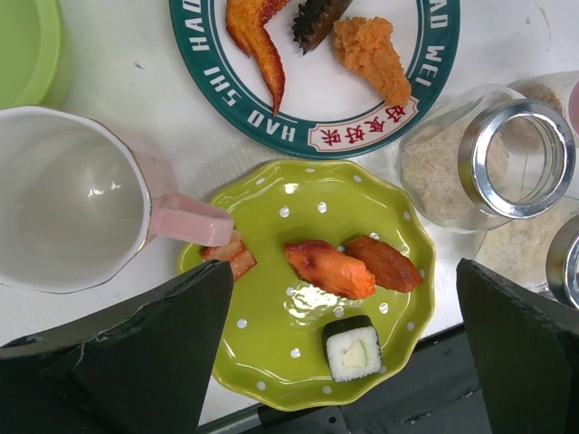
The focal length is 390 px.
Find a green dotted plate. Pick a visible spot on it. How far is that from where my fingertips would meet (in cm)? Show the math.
Where the fingertips would meet: pixel (342, 269), depth: about 14.9 cm
Green dotted plate: pixel (302, 199), depth: about 29.6 cm
Ahead = object depth - fingertip depth = 29.6 - 14.9 = 14.7 cm
Right of the fingertips: about -3.1 cm
Down from the fingertips: about -3.5 cm
Straight-line distance = sqrt(ahead^2 + right^2 + down^2) = sqrt(14.7^2 + (-3.1)^2 + (-3.5)^2) = 15.4 cm
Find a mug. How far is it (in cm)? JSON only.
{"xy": [71, 198], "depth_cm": 24.5}
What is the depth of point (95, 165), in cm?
25.6
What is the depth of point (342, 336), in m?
0.294
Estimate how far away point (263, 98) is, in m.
0.280
